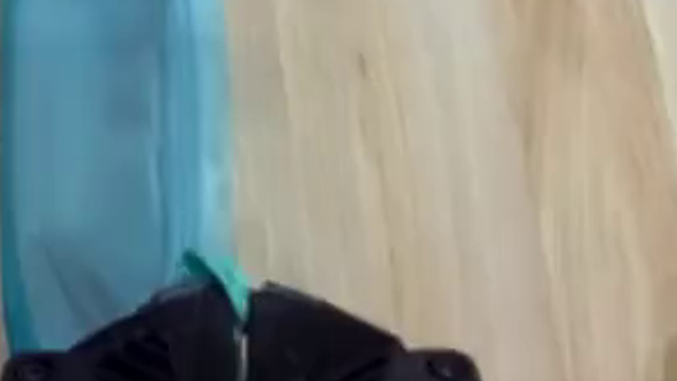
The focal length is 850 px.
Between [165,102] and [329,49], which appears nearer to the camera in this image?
[165,102]

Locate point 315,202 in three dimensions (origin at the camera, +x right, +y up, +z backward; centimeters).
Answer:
(-1.0, -0.5, -35.6)

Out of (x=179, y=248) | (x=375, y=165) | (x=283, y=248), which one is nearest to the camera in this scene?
(x=179, y=248)

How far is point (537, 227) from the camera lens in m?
0.401

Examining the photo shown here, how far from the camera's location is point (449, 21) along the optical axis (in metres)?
0.419

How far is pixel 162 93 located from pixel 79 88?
3.9 cm

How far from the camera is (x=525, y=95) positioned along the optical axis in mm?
424

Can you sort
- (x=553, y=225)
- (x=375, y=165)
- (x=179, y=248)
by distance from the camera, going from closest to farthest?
(x=179, y=248), (x=375, y=165), (x=553, y=225)

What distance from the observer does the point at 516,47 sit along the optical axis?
1.418ft

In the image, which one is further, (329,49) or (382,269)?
(329,49)

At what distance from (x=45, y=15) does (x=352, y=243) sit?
0.153m

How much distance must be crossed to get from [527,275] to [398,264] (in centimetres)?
6.5

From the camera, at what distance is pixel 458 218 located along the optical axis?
1.260ft

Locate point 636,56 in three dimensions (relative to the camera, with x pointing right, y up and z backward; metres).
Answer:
(0.152, 0.069, -0.465)

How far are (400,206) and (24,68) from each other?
0.170 metres

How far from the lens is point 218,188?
0.236 m

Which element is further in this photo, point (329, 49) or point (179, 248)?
point (329, 49)

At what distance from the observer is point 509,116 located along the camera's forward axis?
41.6cm

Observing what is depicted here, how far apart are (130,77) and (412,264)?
0.160m

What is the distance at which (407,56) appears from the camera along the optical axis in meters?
0.402

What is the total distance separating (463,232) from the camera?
38.2 centimetres

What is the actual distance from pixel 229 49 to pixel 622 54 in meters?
0.215

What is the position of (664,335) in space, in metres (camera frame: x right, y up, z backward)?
(0.150, -0.068, -0.411)
